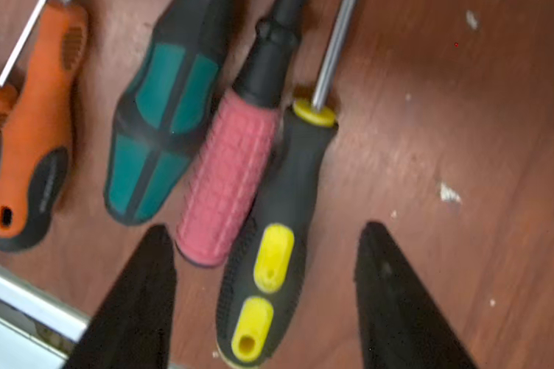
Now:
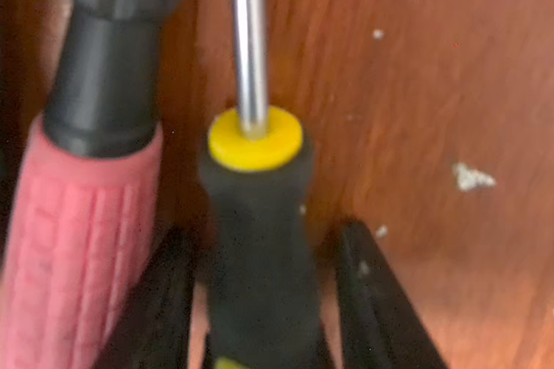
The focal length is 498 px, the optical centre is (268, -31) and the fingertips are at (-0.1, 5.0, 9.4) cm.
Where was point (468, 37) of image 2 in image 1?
[453, 111]
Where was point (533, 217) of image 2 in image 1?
[481, 229]
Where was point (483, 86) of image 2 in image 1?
[459, 141]
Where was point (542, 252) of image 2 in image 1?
[485, 255]
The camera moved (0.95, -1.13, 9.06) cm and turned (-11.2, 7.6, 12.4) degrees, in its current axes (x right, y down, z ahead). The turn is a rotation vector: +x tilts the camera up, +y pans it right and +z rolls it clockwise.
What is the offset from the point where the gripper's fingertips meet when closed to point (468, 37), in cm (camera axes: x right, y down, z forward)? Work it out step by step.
Same point in image 1: (453, 111)
Lens distortion: small
Corrected for the turn = (453, 111) rotated by (11.2, -7.6, -12.4) degrees = (391, -26)
Disparity in x = 391 - 468 = -77 px
Pixels from centre = 391 - 268 = 123 px
Depth = (focal length * move right - pixels from centre * move ahead) / disparity = (498 * 0.95 - 123 * 9.06) / (-77) = (473.1 - 1114.38) / (-77) = -641.28 / (-77) = 8.3 cm
Right of the camera = (x - centre x) * depth / focal length = (468 - 268) * 8.3 / 498 = 3.3 cm
Down from the camera = (y - centre y) * depth / focal length = (37 - (-31)) * 8.3 / 498 = 1.1 cm
Offset = (right, down, depth) - fingertips = (3.3, 1.1, 8.3) - (-0.1, 5.0, 9.4) = (3.4, -3.9, -1.1) cm
Between the fingers? no
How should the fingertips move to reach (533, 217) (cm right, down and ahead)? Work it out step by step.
Same point in image 1: (481, 229)
Lens distortion: small
Corrected for the turn = (481, 229) rotated by (11.2, -7.6, -12.4) degrees = (430, 69)
Disparity in y = 69 - 217 = -148 px
Pixels from centre = 69 - (-31) = 100 px
Depth = (focal length * move down - pixels from centre * move ahead) / disparity = (498 * (-1.13) - 100 * 9.06) / (-148) = (-562.74 - 906) / (-148) = -1468.74 / (-148) = 9.9 cm
Right of the camera ~ 5.3 cm
Down from the camera ~ 4.6 cm
Offset = (right, down, depth) - fingertips = (5.3, 4.6, 9.9) - (-0.1, 5.0, 9.4) = (5.4, -0.4, 0.5) cm
Between the fingers? no
